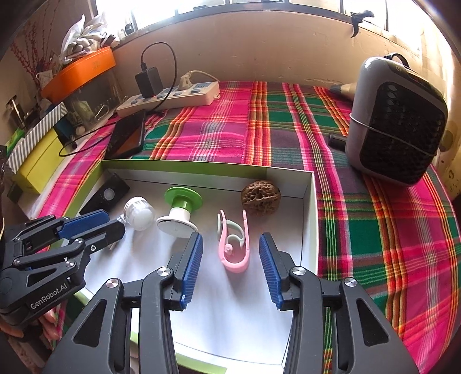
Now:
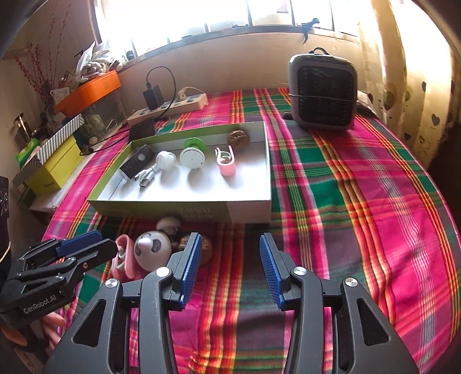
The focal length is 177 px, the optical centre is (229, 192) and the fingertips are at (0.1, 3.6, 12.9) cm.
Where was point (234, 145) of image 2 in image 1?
[252, 212]
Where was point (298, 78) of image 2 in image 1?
[375, 100]
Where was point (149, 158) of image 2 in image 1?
[122, 193]
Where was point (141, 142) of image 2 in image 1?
[114, 164]
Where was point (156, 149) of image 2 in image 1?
[132, 179]
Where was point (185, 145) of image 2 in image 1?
[169, 196]
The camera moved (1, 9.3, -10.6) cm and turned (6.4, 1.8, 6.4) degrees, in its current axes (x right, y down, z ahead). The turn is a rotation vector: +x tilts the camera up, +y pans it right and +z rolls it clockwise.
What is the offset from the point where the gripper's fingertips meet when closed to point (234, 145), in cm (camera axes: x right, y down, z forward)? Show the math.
Match in image 1: (252, 212)
Lens distortion: small
With the camera's turn undone = (252, 212) rotated by (-6.4, -1.8, -6.4) degrees = (250, 230)
Shift in y = 230 - 145 = 85 px
Pixels from centre = 230 - 192 = 38 px
Depth = (focal length * move down - pixels from centre * move ahead) / shift = (177 * 9.3 - 38 * (-10.6)) / 85 = (1646.1 - (-402.8)) / 85 = 2048.9 / 85 = 24.1 cm
Right of the camera ~ 0.7 cm
Down from the camera ~ -6.6 cm
From the fingertips = (right, down, depth) - fingertips = (0.7, -6.6, 24.1) - (0.1, 3.6, 12.9) = (0.6, -10.2, 11.2) cm
Would the fingertips close on that exact spot? no
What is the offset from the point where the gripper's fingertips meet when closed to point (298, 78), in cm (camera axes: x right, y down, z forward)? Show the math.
Match in image 1: (375, 100)
Lens distortion: too large to triangulate
Depth by eye ~ 21.7 cm
Right of the camera ~ 10.7 cm
Down from the camera ~ -17.7 cm
From the fingertips = (right, down, depth) - fingertips = (10.7, -17.7, 21.7) - (0.1, 3.6, 12.9) = (10.6, -21.3, 8.8) cm
Would the fingertips close on that exact spot? no
